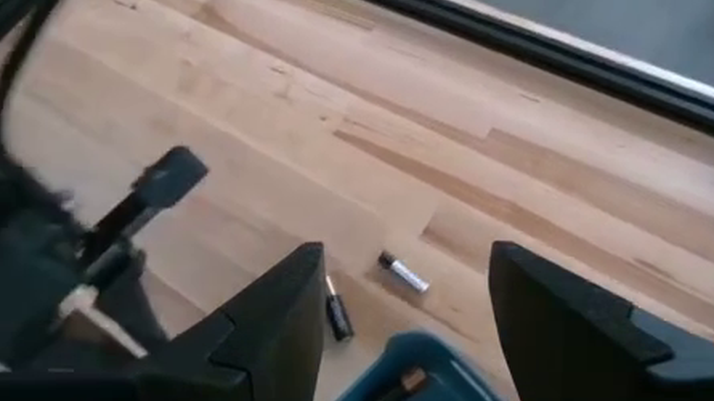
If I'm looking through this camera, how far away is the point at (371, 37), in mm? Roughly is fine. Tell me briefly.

In camera coordinates, the point at (371, 37) has a depth of 486 mm.

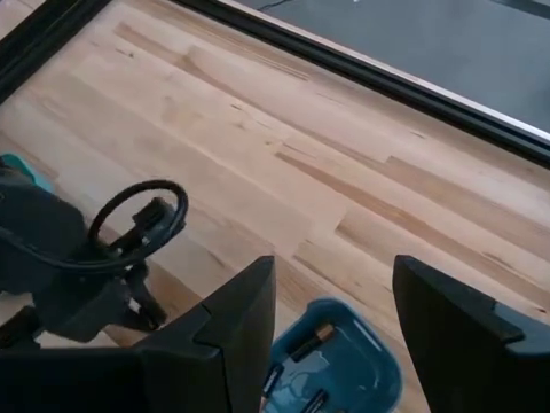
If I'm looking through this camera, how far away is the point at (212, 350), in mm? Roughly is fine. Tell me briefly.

In camera coordinates, the point at (212, 350) has a depth of 57 mm.

